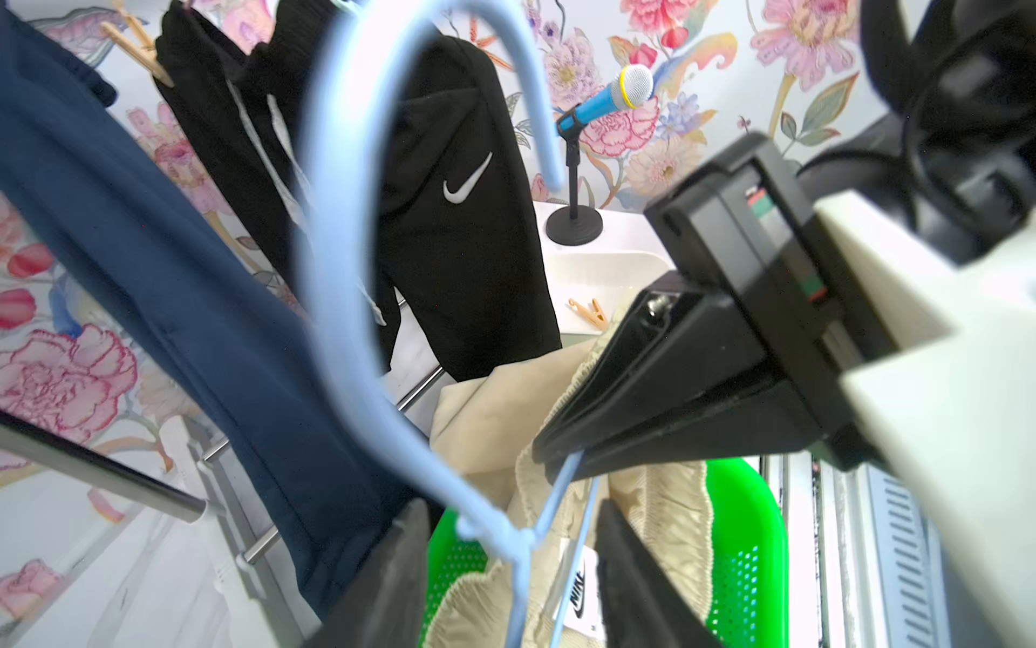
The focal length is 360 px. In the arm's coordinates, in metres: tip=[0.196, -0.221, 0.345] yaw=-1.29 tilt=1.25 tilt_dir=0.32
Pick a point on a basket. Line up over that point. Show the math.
Basket: at (746, 619)
Going straight down, the gripper lands at: (546, 598)
Gap right in the picture: about 0.137 m
Gap up in the picture: about 0.006 m, ignoring height (the point only appears below the landing spot because of the viewpoint)
Picture right, in the arm's axes = (cos(yaw), sin(yaw)) = (cos(-1.29), sin(-1.29)) = (0.277, -0.961)
Picture up, in the arm's axes = (-sin(yaw), cos(yaw)) = (0.961, 0.277)
Move = gap right * picture right + gap up * picture up = 0.137 * (0.277, -0.961) + 0.006 * (0.961, 0.277) = (0.044, -0.130) m
Target = tip + move = (0.196, -0.221) + (0.044, -0.130) = (0.240, -0.351) m
Distance to move = sqrt(0.044^2 + (-0.130)^2) = 0.137 m
Lined up to begin with (within 0.02 m)? 0.137 >= 0.02, so no
